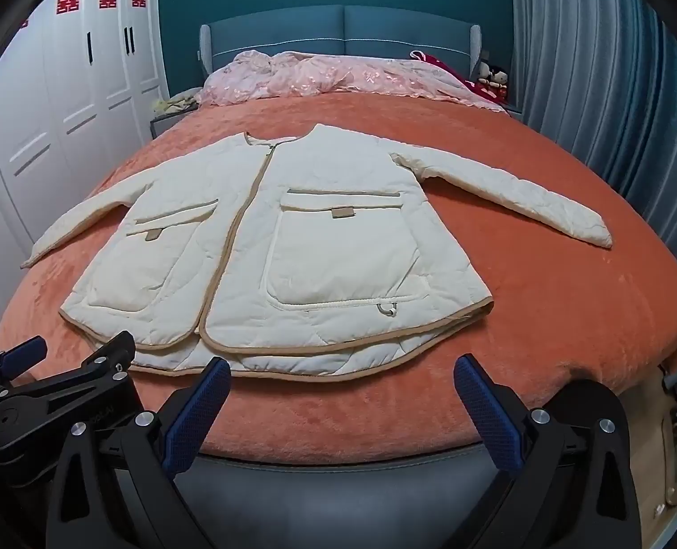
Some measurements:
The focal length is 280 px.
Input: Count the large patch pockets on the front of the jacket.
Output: Two pockets
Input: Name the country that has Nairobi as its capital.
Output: Nairobi is the capital of Kenya.
Input: Give me the range from the camera to the point at (312, 426). Use centimetres.
Output: Roughly 19.1 cm.
Input: What's the distance from my viewpoint to the heaped pink quilt seen at (324, 79) (centimetres)?
Output: Roughly 116.7 cm.
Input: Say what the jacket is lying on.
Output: An orange bed cover
Input: Length of the straight line joining the point at (312, 426) and the point at (368, 159) (centimetres)?
Output: Roughly 41.7 cm.
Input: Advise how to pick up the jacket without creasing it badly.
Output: Grip it gently by both shoulders and lift it evenly so the sleeves hang freely.
Input: What distance is the point at (408, 113) from the camera at (centimetres)?
Output: Roughly 86.7 cm.
